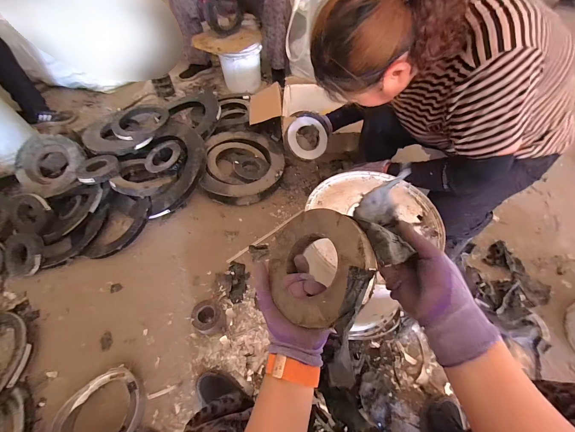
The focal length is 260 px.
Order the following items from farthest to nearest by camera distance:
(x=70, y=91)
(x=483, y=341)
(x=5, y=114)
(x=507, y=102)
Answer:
(x=70, y=91)
(x=5, y=114)
(x=507, y=102)
(x=483, y=341)

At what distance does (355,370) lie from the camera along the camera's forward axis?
702 mm

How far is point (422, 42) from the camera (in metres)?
0.413

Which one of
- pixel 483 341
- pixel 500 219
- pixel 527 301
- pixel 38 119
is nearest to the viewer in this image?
pixel 483 341

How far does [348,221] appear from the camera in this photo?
314 mm

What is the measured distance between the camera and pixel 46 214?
924mm

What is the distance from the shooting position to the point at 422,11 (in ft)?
1.280

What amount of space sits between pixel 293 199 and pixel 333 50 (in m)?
0.697

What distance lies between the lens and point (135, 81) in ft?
5.228

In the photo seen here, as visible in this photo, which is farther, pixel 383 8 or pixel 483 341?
pixel 383 8

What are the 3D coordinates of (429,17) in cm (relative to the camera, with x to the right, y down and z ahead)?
(21.8, -30.5, 39.4)

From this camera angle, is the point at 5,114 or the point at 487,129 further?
the point at 5,114

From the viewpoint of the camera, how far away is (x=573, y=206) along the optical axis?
104.1 centimetres

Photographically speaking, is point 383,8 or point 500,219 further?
point 500,219

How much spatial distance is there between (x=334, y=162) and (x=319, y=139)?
12.44 inches

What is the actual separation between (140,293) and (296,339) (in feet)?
2.468

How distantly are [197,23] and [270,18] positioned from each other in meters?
0.473

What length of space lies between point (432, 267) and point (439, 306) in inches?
1.64

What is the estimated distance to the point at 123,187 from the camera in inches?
37.89

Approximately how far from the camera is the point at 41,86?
5.298 ft

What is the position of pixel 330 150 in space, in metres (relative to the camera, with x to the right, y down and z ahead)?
(0.199, -0.305, 1.189)

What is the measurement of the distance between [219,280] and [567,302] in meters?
1.110

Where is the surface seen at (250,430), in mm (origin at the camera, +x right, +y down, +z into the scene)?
(-39, 224, 268)
